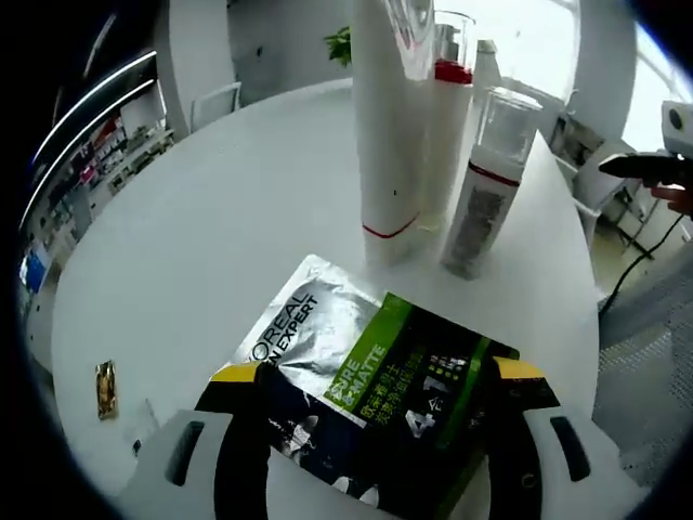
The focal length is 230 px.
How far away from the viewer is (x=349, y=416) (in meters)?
0.10

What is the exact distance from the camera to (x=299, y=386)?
109mm

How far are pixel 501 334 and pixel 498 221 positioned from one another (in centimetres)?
7.2

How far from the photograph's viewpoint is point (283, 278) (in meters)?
0.16

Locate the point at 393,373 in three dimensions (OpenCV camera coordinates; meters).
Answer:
(0.013, 0.057, 0.112)

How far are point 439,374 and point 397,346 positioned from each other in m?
0.03

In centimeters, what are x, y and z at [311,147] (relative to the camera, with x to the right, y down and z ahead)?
(-8.7, -17.7, 30.4)

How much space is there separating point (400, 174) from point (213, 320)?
0.514 feet

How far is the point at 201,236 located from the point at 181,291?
69 mm

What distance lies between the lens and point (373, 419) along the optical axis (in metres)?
0.10

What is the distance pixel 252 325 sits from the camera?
135 millimetres

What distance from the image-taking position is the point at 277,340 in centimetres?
12.7

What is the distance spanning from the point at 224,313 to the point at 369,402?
0.12 meters

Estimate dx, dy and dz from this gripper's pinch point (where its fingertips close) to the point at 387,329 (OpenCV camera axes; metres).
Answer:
(0.013, -0.014, 0.004)

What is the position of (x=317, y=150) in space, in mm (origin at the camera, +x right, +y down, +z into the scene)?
(-75, -167, 296)

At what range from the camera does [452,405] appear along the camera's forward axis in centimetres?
9.9

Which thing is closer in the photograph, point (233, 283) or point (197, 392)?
point (197, 392)

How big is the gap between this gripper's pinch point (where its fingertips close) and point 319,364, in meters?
0.03

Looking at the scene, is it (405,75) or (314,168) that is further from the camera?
(314,168)

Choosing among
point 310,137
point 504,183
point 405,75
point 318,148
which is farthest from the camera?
point 310,137

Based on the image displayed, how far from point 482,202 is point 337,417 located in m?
0.13

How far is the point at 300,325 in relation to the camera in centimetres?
13.3

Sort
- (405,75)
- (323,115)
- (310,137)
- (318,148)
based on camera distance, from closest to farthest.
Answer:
(405,75) < (318,148) < (310,137) < (323,115)

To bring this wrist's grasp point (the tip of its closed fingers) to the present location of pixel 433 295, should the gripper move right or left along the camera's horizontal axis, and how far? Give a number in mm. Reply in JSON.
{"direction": "right", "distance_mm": 45}

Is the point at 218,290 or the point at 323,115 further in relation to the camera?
the point at 323,115

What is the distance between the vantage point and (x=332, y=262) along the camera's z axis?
165mm

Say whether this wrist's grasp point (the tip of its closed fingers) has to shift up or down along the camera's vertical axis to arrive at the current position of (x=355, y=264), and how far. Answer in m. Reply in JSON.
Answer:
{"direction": "up", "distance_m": 0.051}
